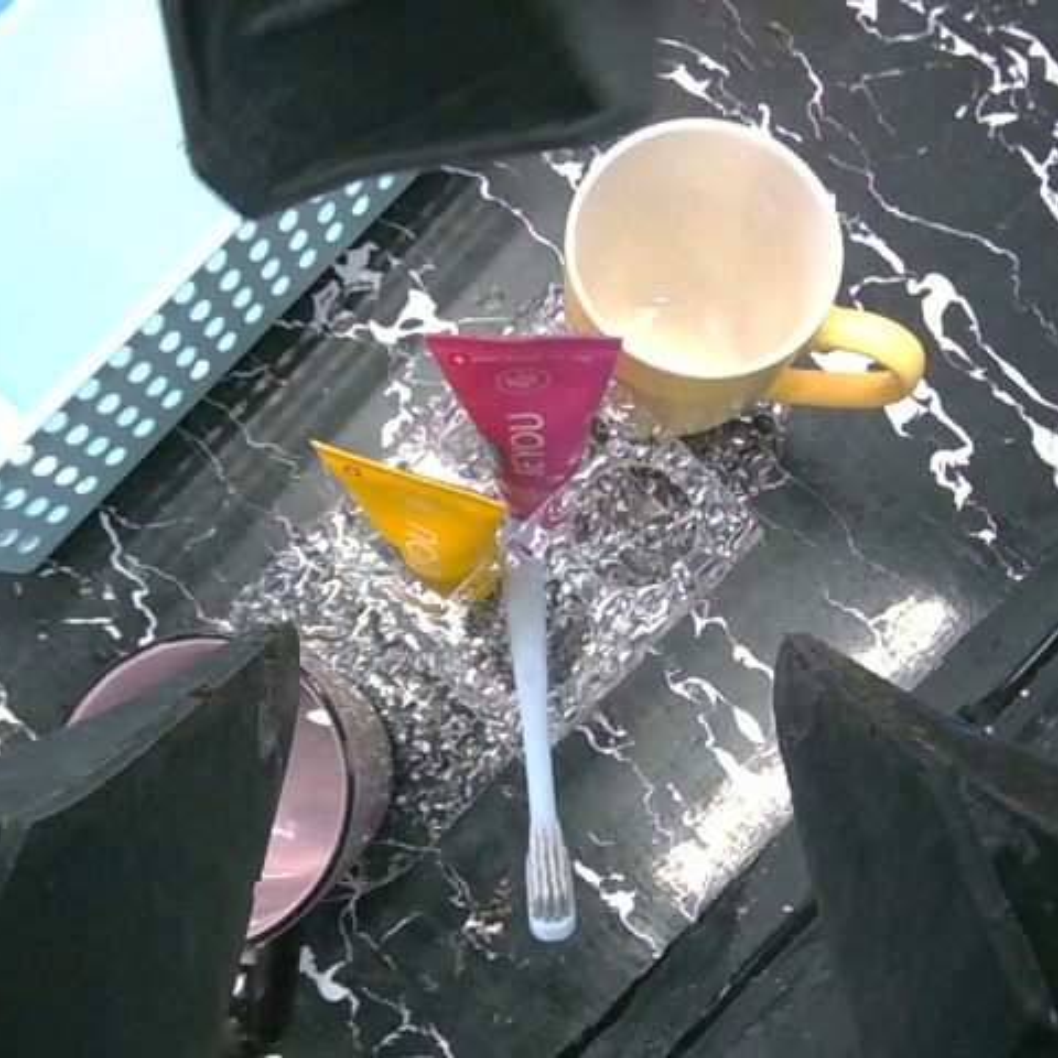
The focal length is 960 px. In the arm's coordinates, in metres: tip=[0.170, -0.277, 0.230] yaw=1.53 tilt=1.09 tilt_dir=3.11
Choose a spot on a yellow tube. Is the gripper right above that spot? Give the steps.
Yellow tube: pixel (437, 519)
Going straight down, the gripper lands at: (539, 692)
Error right in the picture ≈ -0.025 m
Error up in the picture ≈ 0.041 m
Picture right, in the arm's axes = (cos(yaw), sin(yaw)) = (cos(1.53), sin(1.53)) = (0.041, 0.999)
Picture up, in the arm's axes = (-sin(yaw), cos(yaw)) = (-0.999, 0.041)
Move = error right × picture right + error up × picture up = -0.025 × (0.041, 0.999) + 0.041 × (-0.999, 0.041) = (-0.042, -0.023) m
Target = tip + move = (0.170, -0.277) + (-0.042, -0.023) = (0.128, -0.300) m
Distance to move = √((-0.042)² + (-0.023)²) = 0.048 m
Lined up (within 0.02 m)? 0.048 ≥ 0.02, so no
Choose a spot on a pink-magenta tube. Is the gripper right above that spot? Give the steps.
Pink-magenta tube: pixel (527, 384)
Going straight down, the gripper lands at: (539, 692)
Error right in the picture ≈ -0.003 m
Error up in the picture ≈ 0.074 m
Picture right, in the arm's axes = (cos(yaw), sin(yaw)) = (cos(1.53), sin(1.53)) = (0.041, 0.999)
Picture up, in the arm's axes = (-sin(yaw), cos(yaw)) = (-0.999, 0.041)
Move = error right × picture right + error up × picture up = -0.003 × (0.041, 0.999) + 0.074 × (-0.999, 0.041) = (-0.074, 0.000) m
Target = tip + move = (0.170, -0.277) + (-0.074, 0.000) = (0.096, -0.277) m
Distance to move = √((-0.074)² + 0.000²) = 0.074 m
Lined up (within 0.02 m)? 0.074 ≥ 0.02, so no
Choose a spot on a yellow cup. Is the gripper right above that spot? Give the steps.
Yellow cup: pixel (704, 241)
Going straight down, the gripper lands at: (539, 692)
Error right in the picture ≈ 0.050 m
Error up in the picture ≈ 0.137 m
Picture right, in the arm's axes = (cos(yaw), sin(yaw)) = (cos(1.53), sin(1.53)) = (0.041, 0.999)
Picture up, in the arm's axes = (-sin(yaw), cos(yaw)) = (-0.999, 0.041)
Move = error right × picture right + error up × picture up = 0.050 × (0.041, 0.999) + 0.137 × (-0.999, 0.041) = (-0.135, 0.056) m
Target = tip + move = (0.170, -0.277) + (-0.135, 0.056) = (0.035, -0.221) m
Distance to move = √((-0.135)² + 0.056²) = 0.146 m
Lined up (within 0.02 m)? 0.146 ≥ 0.02, so no
